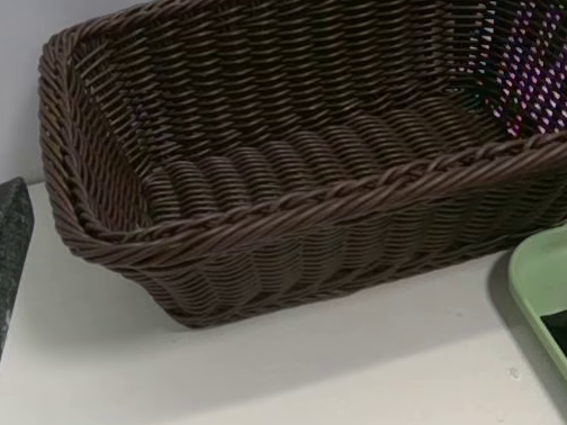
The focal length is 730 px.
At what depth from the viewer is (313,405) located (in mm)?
342

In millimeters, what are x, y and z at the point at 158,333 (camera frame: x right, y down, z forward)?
(-67, 64, 381)

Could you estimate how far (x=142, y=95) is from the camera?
44.2cm

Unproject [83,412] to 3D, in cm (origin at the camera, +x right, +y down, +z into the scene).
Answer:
(-9.9, 9.8, 35.0)

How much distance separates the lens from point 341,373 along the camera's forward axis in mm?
353

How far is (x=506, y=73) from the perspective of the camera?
18.04 inches

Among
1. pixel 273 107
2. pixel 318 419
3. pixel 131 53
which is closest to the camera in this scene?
pixel 318 419

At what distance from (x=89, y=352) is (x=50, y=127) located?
0.119 m

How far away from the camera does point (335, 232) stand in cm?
32.6

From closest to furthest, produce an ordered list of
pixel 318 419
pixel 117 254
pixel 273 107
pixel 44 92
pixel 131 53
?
1. pixel 117 254
2. pixel 318 419
3. pixel 44 92
4. pixel 131 53
5. pixel 273 107

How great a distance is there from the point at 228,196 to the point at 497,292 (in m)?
0.164

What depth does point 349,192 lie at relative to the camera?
299mm

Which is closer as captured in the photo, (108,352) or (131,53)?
(108,352)

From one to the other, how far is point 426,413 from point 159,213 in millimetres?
195

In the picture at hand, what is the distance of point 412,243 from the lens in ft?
1.191

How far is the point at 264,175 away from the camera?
0.451 m

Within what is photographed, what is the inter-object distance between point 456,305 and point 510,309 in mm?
26

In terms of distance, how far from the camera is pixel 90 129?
387 mm

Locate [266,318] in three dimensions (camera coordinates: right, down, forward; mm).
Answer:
(-10, 56, 382)

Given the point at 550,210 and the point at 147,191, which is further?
the point at 147,191

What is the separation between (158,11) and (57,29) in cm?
6.1

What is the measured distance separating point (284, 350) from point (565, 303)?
14.1 cm

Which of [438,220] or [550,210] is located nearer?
[438,220]
